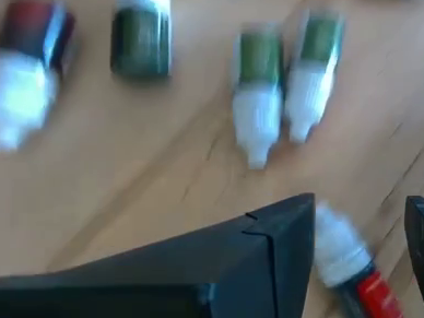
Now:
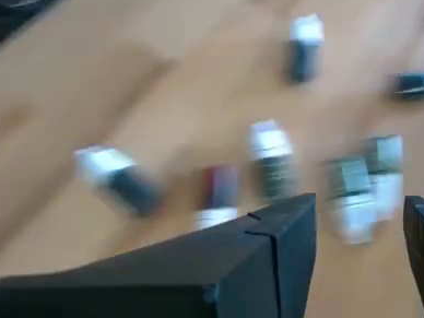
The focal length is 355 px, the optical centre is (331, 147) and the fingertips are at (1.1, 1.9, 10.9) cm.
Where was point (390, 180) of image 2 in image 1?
[331, 76]
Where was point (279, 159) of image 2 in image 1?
[156, 8]
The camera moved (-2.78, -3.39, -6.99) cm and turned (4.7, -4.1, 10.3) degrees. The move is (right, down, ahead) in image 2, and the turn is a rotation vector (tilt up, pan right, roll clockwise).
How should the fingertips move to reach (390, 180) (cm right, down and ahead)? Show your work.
In image 1: (331, 76)
Lens distortion: small
Without the rotation = (331, 76) rotated by (-4.7, 4.1, -10.3) degrees = (346, 105)
Parallax in y = 105 − 180 = -75 px
Pixels from centre = 105 − 147 = -42 px
Depth = (focal length × move down − pixels from centre × move ahead) / parallax = (355 × (-3.39) − (-42) × (-6.99)) / (-75) = (-1203.45 − 293.58) / (-75) = -1497.03 / (-75) = 20.0 cm
Right of the camera = (x − centre x) × depth / focal length = (390 − 331) × 20.0 / 355 = 3.3 cm
Down from the camera = (y − centre y) × depth / focal length = (180 − 147) × 20.0 / 355 = 1.9 cm
From the fingertips = (right, down, depth) − fingertips = (3.3, 1.9, 20.0) − (1.1, 1.9, 10.9) = (2.2, 0.0, 9.1) cm
Between the fingers? no
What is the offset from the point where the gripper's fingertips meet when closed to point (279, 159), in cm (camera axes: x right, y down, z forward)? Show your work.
In image 1: (156, 8)
Lens distortion: small
Without the rotation = (156, 8) rotated by (-4.7, 4.1, -10.3) degrees = (172, 73)
Parallax in x = 172 − 279 = -107 px
Pixels from centre = 172 − 331 = -159 px
Depth = (focal length × move right − pixels from centre × move ahead) / parallax = (355 × (-2.78) − (-159) × (-6.99)) / (-107) = (-986.9 − 1111.41) / (-107) = -2098.31 / (-107) = 19.6 cm
Right of the camera = (x − centre x) × depth / focal length = (279 − 331) × 19.6 / 355 = -2.9 cm
Down from the camera = (y − centre y) × depth / focal length = (159 − 147) × 19.6 / 355 = 0.7 cm
From the fingertips = (right, down, depth) − fingertips = (-2.9, 0.7, 19.6) − (1.1, 1.9, 10.9) = (-4.0, -1.2, 8.7) cm
Between the fingers? no
